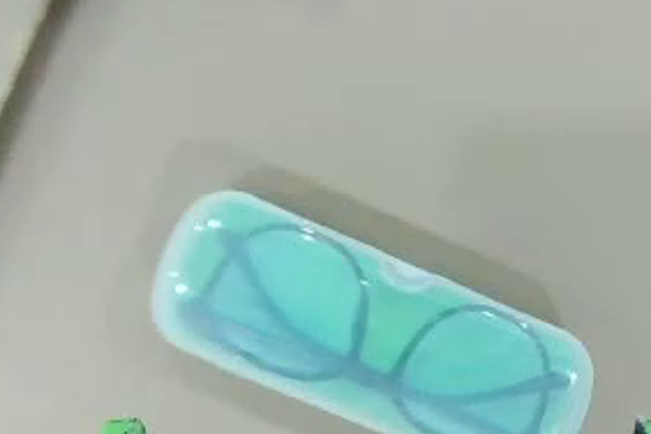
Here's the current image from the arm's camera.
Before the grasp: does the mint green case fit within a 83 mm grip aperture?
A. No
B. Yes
B. Yes
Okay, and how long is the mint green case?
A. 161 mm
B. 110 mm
A. 161 mm
